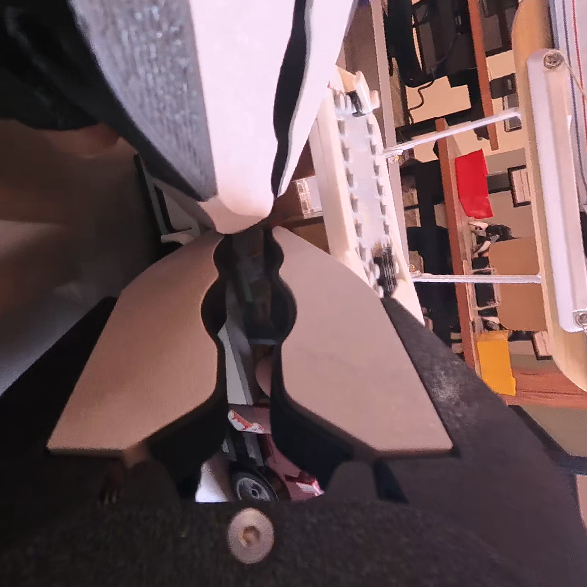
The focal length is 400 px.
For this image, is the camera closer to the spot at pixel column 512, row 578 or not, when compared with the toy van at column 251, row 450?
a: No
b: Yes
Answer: b
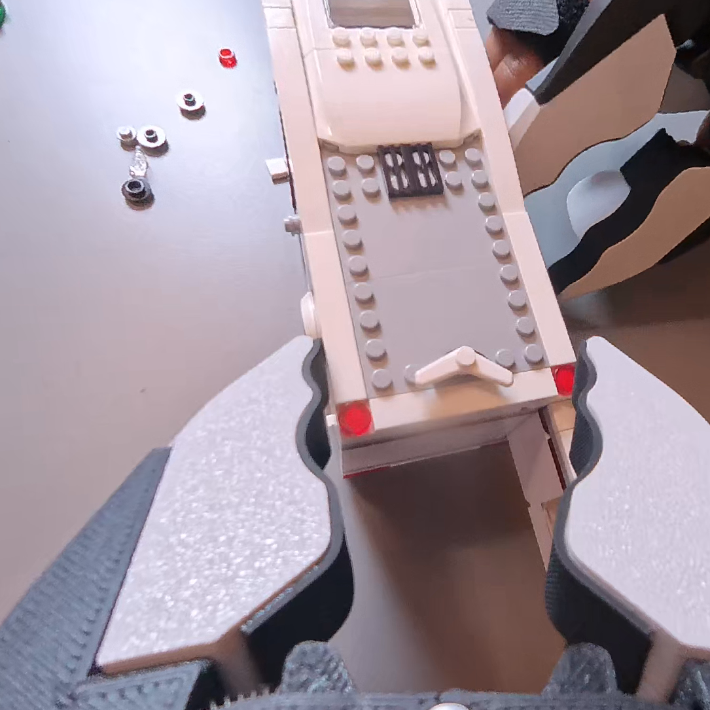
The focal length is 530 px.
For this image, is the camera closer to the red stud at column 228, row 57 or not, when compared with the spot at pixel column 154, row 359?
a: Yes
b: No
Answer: b
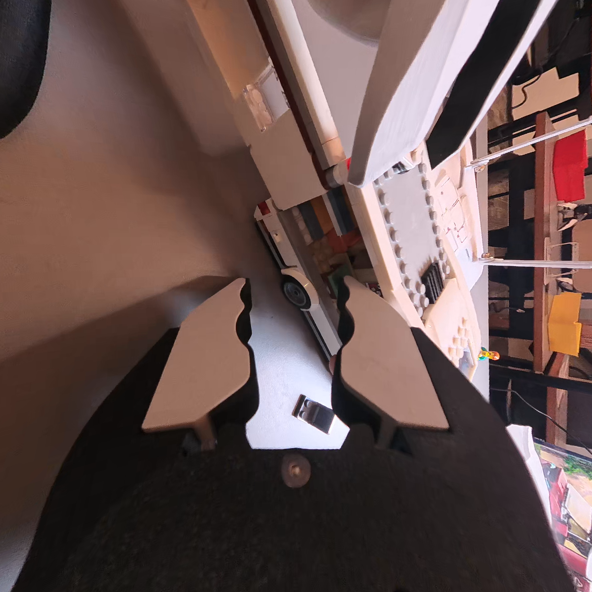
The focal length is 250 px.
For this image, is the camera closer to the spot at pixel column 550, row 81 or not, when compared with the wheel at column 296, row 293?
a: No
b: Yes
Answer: a
